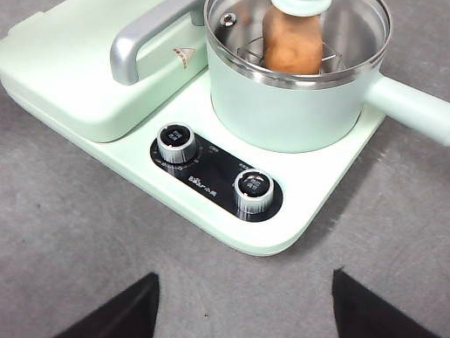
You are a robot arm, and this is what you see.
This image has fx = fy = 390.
For the arm to point straight at the lid at (x=351, y=17), its up/down shift in the gripper's own frame is 88 mm up.
To grasp the orange-brown potato at (x=293, y=39), the jaws have to slide right.
The straight-line distance between the gripper tips and the steamer at (x=282, y=113) is 223 mm.
The lid at (x=351, y=17) lies ahead of the gripper tips, along the gripper axis, by 290 mm.
On the wrist cam picture, the orange-brown potato at (x=293, y=39) is away from where the fingers aim, vertically, by 70 mm up.
Compared with the jaws, the lid at (x=351, y=17) is off to the right.
